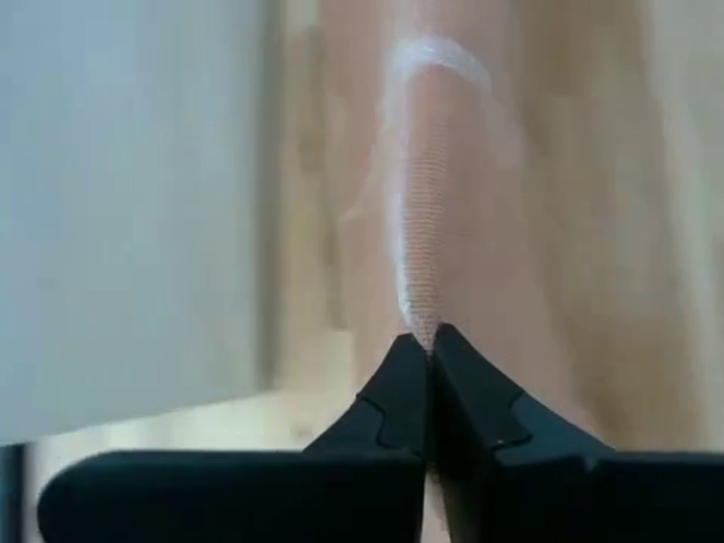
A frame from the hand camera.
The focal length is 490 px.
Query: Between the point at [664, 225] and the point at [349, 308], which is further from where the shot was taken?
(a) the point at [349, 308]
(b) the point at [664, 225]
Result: (a) the point at [349, 308]
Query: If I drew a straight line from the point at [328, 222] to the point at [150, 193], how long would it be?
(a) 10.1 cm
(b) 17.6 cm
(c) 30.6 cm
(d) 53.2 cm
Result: (a) 10.1 cm
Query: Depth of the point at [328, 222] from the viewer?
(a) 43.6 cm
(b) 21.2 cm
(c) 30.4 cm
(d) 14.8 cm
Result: (c) 30.4 cm
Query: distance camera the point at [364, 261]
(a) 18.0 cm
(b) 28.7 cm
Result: (b) 28.7 cm
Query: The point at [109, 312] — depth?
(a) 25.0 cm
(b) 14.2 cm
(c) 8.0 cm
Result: (a) 25.0 cm
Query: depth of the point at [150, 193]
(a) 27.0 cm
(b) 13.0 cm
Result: (a) 27.0 cm
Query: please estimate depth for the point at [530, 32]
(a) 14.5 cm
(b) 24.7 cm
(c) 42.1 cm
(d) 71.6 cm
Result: (b) 24.7 cm
